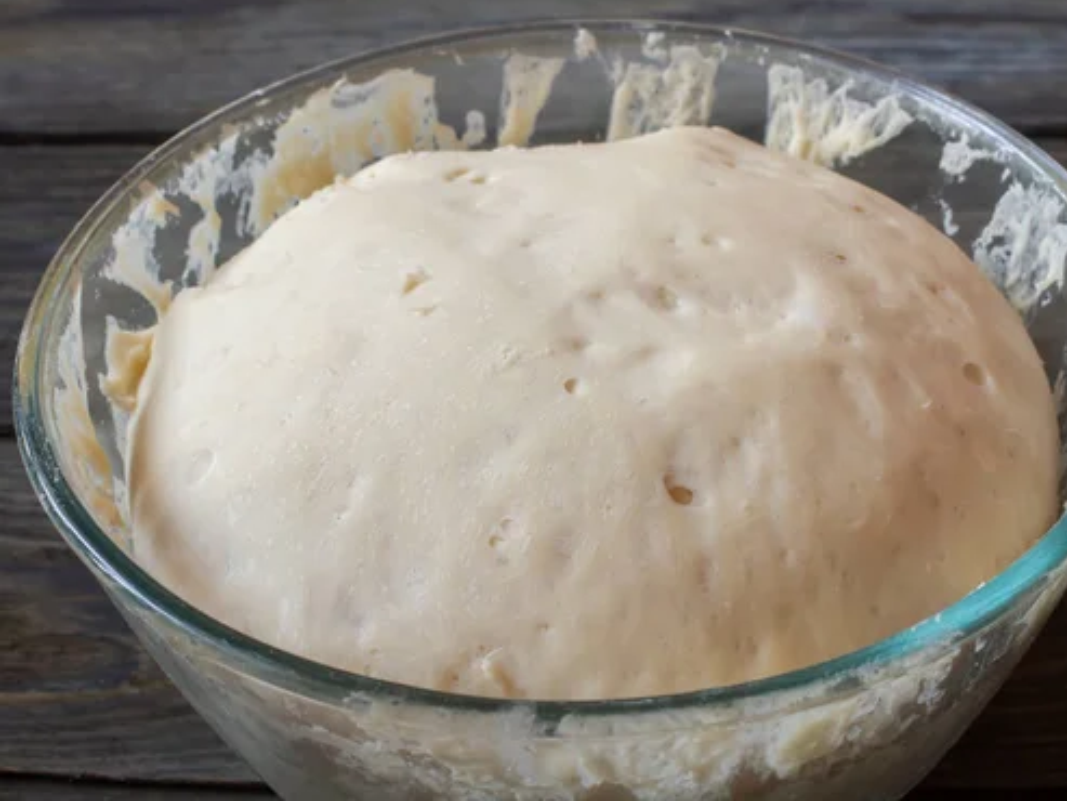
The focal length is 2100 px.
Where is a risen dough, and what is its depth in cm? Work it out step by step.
Pixel: (589, 421)
Edge pixels: (135, 440), (1050, 401)
Span in the image = sqrt((1050 - 135)^2 + (440 - 401)^2) = 916 px
True span: about 20.8 cm
Distance = focal length * true span / span in the image = 2100 * 20.8 / 916 = 47.7 cm
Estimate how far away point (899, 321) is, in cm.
50.5
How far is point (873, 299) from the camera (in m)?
0.509
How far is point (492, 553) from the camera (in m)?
0.452
